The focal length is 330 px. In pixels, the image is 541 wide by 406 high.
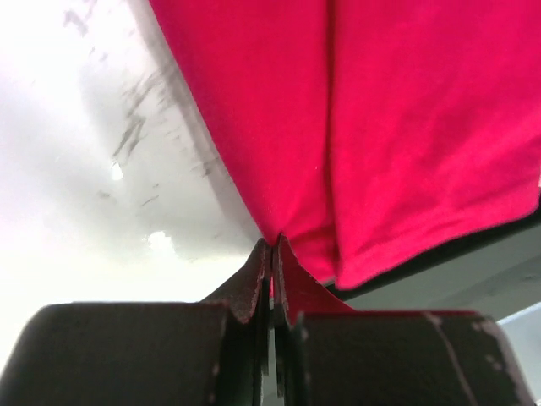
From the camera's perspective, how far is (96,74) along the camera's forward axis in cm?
9.4

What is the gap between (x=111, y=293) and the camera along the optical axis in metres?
0.140

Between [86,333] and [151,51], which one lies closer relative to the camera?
[86,333]

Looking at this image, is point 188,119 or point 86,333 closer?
point 86,333

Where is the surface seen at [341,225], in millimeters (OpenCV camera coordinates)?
(29, 9, 145)

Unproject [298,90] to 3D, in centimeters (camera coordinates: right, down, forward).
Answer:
(0.8, -3.8, 11.1)

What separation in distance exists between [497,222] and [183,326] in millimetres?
193

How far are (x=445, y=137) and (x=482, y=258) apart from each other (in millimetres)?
126

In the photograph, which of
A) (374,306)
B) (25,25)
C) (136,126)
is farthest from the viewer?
(374,306)

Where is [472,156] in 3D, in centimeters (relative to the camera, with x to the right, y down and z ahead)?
(9.0, -2.2, 15.0)

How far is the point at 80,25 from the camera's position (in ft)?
0.283

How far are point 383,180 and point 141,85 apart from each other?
100 millimetres

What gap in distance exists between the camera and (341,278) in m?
0.159

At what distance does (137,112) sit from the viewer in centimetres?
10.3

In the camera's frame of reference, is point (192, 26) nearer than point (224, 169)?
Yes

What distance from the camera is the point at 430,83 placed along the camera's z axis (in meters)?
0.125

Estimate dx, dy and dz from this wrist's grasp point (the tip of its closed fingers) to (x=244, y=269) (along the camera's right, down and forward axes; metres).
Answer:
(-0.008, 0.002, -0.045)

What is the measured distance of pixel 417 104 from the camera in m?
0.129

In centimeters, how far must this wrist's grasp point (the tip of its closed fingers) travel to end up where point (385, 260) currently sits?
5.8

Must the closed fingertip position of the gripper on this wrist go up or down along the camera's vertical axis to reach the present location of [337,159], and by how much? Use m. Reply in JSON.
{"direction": "up", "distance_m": 0.036}

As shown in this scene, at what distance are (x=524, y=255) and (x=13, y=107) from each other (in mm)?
305

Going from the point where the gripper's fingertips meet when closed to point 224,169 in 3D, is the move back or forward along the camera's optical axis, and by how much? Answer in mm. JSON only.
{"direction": "back", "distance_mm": 25}

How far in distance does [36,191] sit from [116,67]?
0.160 ft

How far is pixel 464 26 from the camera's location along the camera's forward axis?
11.7 cm

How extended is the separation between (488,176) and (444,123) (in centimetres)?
4.5

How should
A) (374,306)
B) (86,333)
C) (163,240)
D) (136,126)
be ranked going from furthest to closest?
1. (374,306)
2. (163,240)
3. (136,126)
4. (86,333)

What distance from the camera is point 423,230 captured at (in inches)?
6.32
